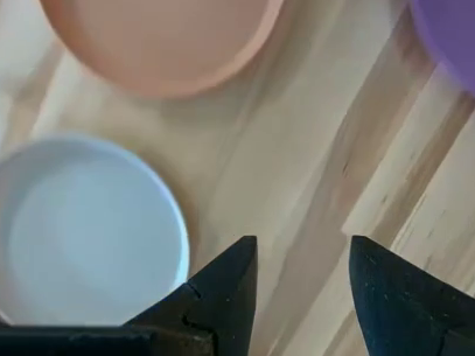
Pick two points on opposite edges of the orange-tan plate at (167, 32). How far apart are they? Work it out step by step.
True span ~ 15.7 cm
Opposite edges: (58, 36), (269, 36)
Span in pixels = 269 - 58 = 211 px
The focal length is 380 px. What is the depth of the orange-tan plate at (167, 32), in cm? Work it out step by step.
Distance = focal length * true span / span in pixels = 380 * 15.7 / 211 = 28.3 cm
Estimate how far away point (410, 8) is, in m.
0.289
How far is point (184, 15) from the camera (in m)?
0.294
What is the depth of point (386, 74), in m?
0.298
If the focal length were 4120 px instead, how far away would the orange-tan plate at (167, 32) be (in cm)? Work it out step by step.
Distance = focal length * true span / span in pixels = 4120 * 15.7 / 211 = 306.6 cm
